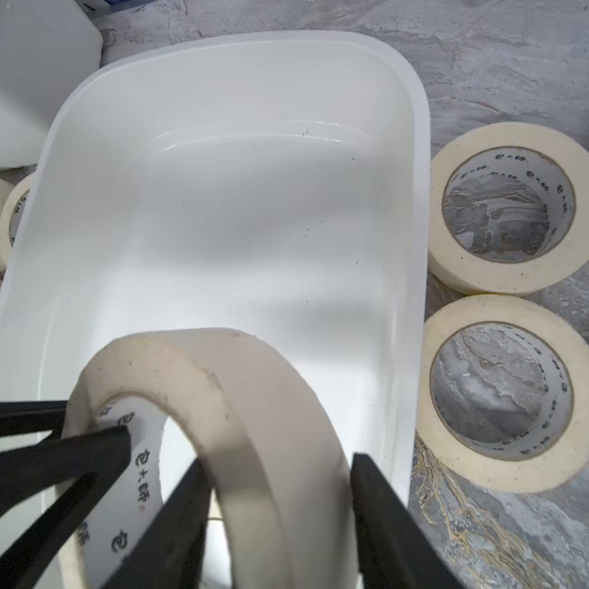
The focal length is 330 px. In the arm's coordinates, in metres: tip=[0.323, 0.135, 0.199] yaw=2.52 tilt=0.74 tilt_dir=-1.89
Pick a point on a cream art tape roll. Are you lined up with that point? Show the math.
Cream art tape roll: pixel (236, 386)
Where the gripper would land if lowered straight down: (287, 475)
Error right in the picture ≈ -0.006 m
Error up in the picture ≈ 0.024 m
Picture right, in the arm's axes = (cos(yaw), sin(yaw)) = (cos(2.52), sin(2.52)) = (-0.813, 0.582)
Picture up, in the arm's axes = (-sin(yaw), cos(yaw)) = (-0.582, -0.813)
Move = error right × picture right + error up × picture up = -0.006 × (-0.813, 0.582) + 0.024 × (-0.582, -0.813) = (-0.009, -0.023) m
New position = tip + move = (0.323, 0.135) + (-0.009, -0.023) = (0.314, 0.112) m
Distance to move = √((-0.009)² + (-0.023)²) = 0.025 m
Lined up (within 0.02 m)? 0.025 ≥ 0.02, so no
